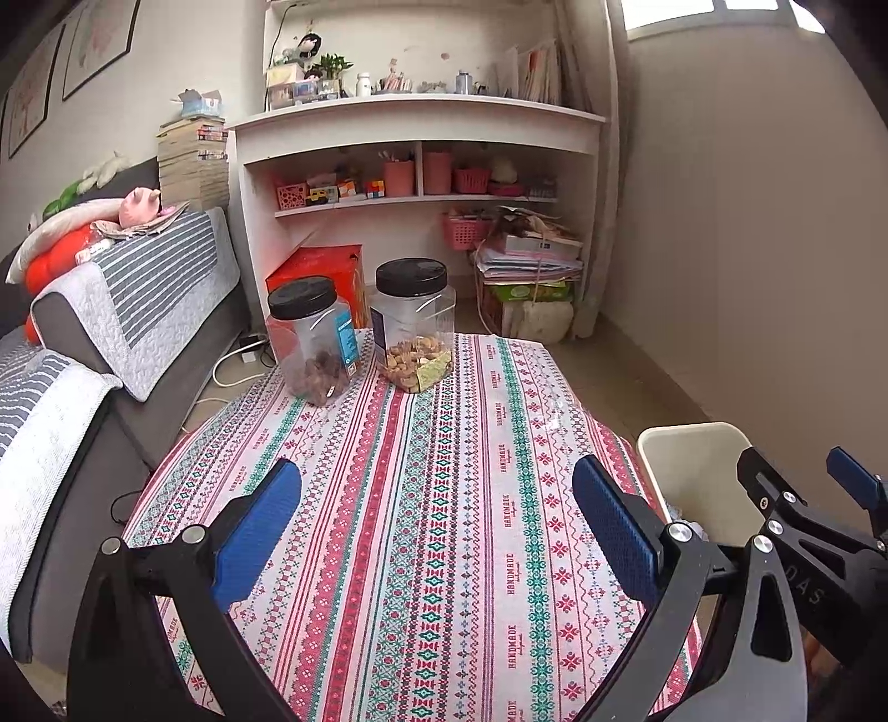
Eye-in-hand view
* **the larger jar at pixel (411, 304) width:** 11.0 cm
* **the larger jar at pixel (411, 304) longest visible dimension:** 18.4 cm
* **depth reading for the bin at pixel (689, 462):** 41.9 cm
